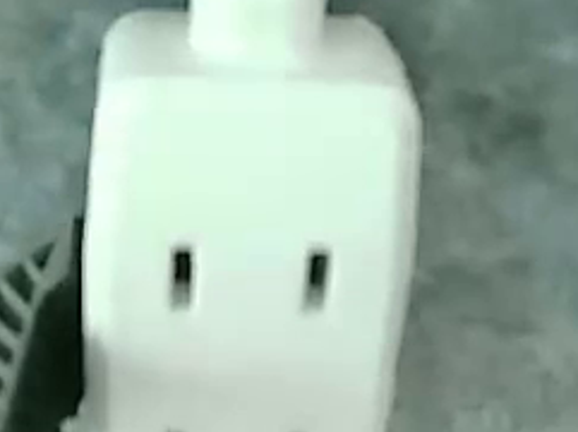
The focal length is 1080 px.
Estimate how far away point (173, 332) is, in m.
0.098
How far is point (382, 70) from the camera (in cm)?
9.1
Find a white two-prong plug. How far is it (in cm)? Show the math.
Pixel: (248, 250)
Opposite edges: (87, 226), (413, 245)
Apparent span = √((413 − 87)² + (245 − 226)²) = 327 px
Physical span ≈ 2.9 cm
Depth = focal length × physical span ÷ apparent span = 1080 × 2.9 ÷ 327 = 9.6 cm
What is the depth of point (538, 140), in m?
0.116
